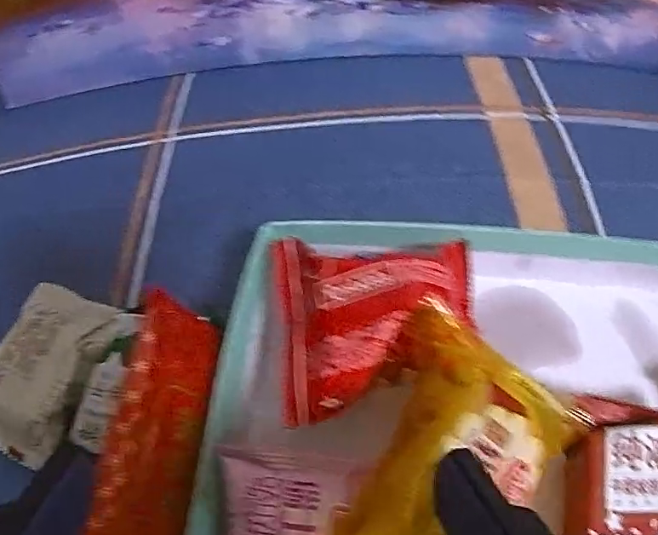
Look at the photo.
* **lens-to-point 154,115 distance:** 32.4 centimetres.
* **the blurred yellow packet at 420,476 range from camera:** 12.9 centimetres.
